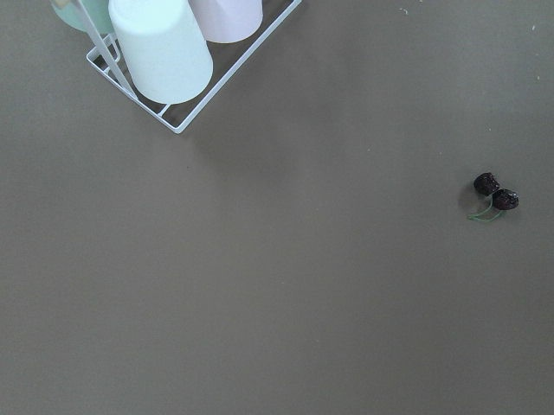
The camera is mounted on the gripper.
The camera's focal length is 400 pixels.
* **real distance pixel x=266, y=123 to pixel x=22, y=219:** 10.9 inches
* **depth of pixel x=125, y=397:** 15.5 inches
* **real distance pixel x=125, y=397 to pixel x=139, y=284:** 4.3 inches
* **Distance (pixel x=151, y=338, pixel x=293, y=283):** 6.1 inches
* **pixel x=293, y=283 depth (from camera):** 16.7 inches
